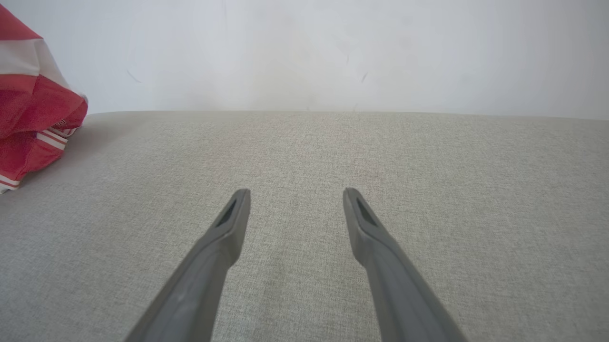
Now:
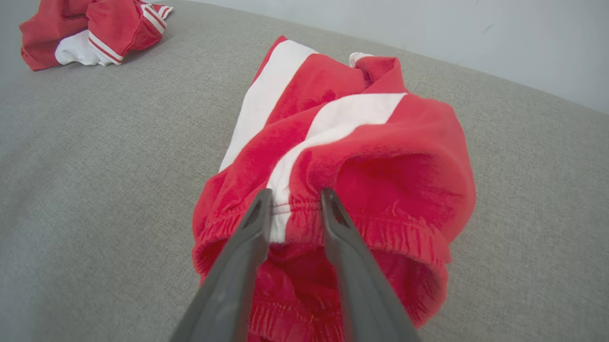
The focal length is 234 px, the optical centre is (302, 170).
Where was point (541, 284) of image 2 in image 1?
[442, 291]
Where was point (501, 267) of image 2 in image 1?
hidden
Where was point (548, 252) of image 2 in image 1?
[441, 255]
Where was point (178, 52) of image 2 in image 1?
[78, 163]
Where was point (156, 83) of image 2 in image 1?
[50, 199]
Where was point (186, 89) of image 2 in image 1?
[80, 197]
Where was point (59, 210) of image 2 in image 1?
out of view
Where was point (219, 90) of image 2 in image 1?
[113, 189]
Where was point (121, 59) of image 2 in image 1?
[17, 183]
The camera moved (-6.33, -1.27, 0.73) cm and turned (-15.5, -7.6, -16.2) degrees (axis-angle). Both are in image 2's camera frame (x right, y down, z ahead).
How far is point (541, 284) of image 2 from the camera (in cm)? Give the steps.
Same point in image 1: (442, 291)
Lens distortion: too large to triangulate
Depth by eye ≈ 13.4 cm
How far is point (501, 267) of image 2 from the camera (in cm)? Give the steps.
Same point in image 1: hidden, so can't triangulate
Depth by eye ≈ 14.0 cm
